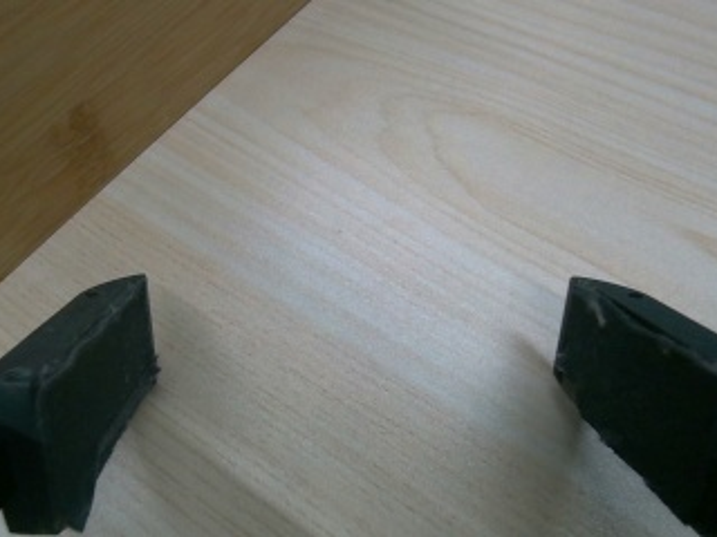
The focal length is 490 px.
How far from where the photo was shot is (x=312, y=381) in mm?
100

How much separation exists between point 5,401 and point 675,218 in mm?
144

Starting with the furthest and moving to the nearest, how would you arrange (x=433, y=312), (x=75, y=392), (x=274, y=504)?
(x=433, y=312) > (x=274, y=504) > (x=75, y=392)

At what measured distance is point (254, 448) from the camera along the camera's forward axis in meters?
0.092

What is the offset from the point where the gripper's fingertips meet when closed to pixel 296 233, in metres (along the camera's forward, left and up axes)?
(0.004, 0.013, 0.017)

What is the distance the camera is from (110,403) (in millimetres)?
71

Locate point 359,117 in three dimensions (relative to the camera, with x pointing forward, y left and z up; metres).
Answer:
(0.137, 0.000, 0.042)

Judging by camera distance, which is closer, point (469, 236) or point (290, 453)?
point (290, 453)

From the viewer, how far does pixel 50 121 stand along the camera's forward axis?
0.095 m

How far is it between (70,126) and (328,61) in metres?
0.078

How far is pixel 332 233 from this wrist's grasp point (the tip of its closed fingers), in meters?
0.018

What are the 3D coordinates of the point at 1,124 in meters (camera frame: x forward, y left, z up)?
(0.086, 0.068, 0.028)

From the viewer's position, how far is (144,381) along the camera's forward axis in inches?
3.60

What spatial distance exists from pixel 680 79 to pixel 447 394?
124 mm

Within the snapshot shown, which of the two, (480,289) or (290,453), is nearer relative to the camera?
(290,453)

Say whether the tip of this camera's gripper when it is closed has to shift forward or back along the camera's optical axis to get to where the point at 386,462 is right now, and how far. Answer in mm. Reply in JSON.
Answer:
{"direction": "back", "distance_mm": 19}

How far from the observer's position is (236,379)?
9.8 cm

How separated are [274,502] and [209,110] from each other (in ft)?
0.335

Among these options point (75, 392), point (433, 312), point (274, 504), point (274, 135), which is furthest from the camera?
point (274, 135)

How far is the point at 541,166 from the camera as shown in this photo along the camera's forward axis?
13.3 cm

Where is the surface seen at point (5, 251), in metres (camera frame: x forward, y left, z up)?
(0.100, 0.078, 0.004)

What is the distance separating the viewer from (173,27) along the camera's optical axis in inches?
4.43

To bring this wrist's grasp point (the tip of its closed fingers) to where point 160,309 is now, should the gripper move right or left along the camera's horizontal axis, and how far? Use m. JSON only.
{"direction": "left", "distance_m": 0.042}

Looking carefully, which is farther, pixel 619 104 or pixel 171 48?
pixel 619 104

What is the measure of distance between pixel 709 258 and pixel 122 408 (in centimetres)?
13.2

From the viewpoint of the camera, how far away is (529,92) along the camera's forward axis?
0.481 ft

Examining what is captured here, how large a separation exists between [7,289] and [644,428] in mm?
125
